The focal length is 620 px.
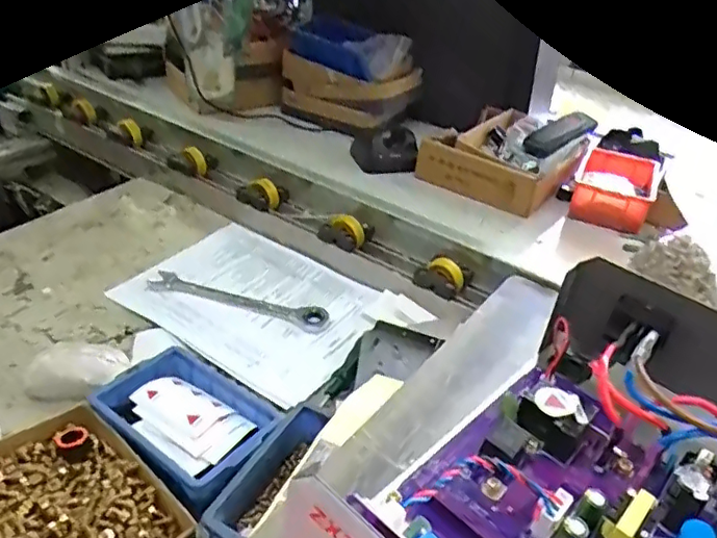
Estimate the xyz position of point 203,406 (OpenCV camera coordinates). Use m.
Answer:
(-0.135, 0.120, 0.536)

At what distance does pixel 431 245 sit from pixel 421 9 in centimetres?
57.7

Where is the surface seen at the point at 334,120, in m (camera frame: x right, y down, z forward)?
(-0.040, -0.250, 1.034)

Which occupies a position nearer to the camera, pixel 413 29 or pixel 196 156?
pixel 196 156

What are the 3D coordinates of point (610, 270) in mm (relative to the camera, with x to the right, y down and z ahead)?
(144, 1, 351)

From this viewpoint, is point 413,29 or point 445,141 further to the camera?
point 413,29

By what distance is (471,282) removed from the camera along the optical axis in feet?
2.419

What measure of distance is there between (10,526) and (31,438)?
0.263 feet

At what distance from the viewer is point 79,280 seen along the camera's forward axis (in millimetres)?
755

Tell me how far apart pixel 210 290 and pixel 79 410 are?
228mm

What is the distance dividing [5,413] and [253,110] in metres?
0.672

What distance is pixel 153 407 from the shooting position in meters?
0.530

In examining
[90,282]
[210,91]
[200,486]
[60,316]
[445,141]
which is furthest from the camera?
[210,91]

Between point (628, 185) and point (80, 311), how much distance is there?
72.5cm

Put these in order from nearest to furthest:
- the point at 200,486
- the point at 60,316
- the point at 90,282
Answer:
the point at 200,486, the point at 60,316, the point at 90,282

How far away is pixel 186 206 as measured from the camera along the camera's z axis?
90.7 cm

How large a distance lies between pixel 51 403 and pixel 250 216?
374 millimetres

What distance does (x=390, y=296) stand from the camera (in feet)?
2.381

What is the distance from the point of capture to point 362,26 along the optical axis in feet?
3.452

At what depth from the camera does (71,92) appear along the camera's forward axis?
3.660 ft

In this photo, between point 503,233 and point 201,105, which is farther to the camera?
point 201,105

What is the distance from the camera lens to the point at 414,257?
30.51 inches

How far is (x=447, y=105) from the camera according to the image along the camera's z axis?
1233 millimetres
